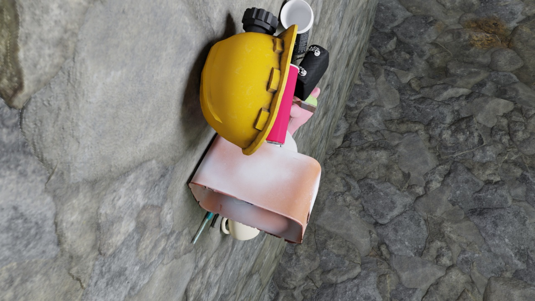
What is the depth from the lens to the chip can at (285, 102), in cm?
107.8
